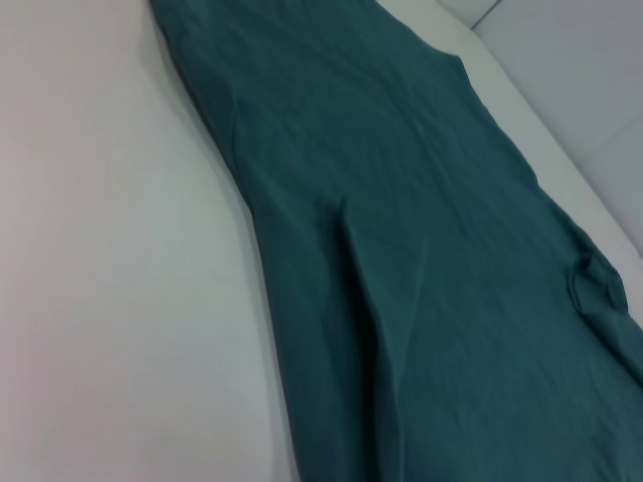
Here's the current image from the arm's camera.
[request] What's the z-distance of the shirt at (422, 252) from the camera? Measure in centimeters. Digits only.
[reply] 38.7
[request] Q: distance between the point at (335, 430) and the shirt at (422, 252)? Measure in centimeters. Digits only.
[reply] 17.8
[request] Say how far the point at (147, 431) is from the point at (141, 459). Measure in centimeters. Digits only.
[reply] 0.9
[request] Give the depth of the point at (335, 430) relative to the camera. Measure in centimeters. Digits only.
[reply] 23.4
